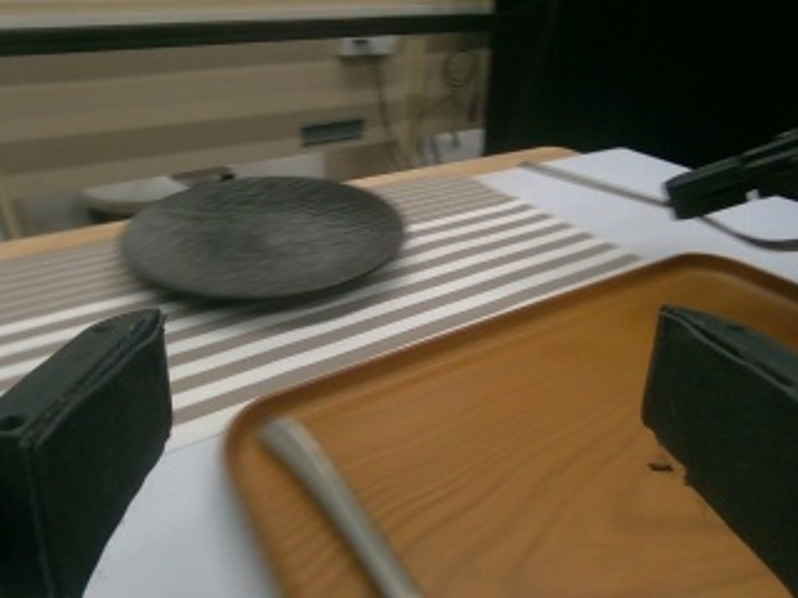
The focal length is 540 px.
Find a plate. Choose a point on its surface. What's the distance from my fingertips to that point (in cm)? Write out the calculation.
Where the fingertips would meet: at (394, 333), depth ≈ 11.4 cm
Plate: at (275, 237), depth ≈ 41.8 cm
Forward = object depth - fingertip depth = 41.8 - 11.4 = 30.4 cm
Right of the fingertips ≈ -6.6 cm
Down from the fingertips ≈ -5.4 cm
Distance = sqrt(forward^2 + right^2 + down^2) = sqrt(30.4^2 + (-6.6)^2 + (-5.4)^2) = 31.6 cm
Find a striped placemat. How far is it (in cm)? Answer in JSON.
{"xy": [492, 255], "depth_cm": 41.3}
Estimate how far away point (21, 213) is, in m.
1.319
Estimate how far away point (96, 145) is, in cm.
132.8
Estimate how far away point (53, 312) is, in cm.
33.9
